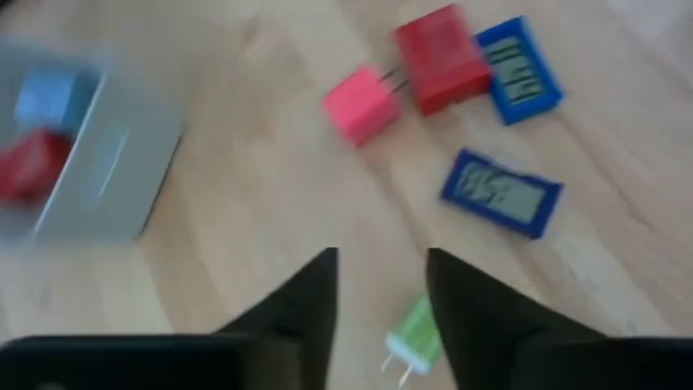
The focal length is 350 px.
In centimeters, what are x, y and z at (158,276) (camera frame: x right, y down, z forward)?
(-14.8, 6.1, 27.0)

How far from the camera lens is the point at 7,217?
0.266 meters

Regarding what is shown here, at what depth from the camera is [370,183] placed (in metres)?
0.240

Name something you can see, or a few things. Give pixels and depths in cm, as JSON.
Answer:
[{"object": "light-blue block", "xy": [43, 98], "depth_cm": 28.9}]

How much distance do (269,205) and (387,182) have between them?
0.088 m

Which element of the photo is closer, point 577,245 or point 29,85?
point 577,245

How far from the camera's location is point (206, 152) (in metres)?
0.277

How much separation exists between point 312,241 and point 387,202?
58 millimetres

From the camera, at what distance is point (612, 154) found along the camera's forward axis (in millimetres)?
206

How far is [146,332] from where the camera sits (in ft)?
0.865

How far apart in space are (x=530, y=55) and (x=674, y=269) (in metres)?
0.145

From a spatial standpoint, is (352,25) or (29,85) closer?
(352,25)

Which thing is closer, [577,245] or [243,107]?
[577,245]

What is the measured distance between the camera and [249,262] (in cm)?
25.3

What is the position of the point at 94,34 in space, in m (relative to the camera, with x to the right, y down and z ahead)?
(-0.243, -0.157, 0.330)

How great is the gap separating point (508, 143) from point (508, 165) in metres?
0.014

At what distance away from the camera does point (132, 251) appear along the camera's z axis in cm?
27.9

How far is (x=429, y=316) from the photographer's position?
0.625ft
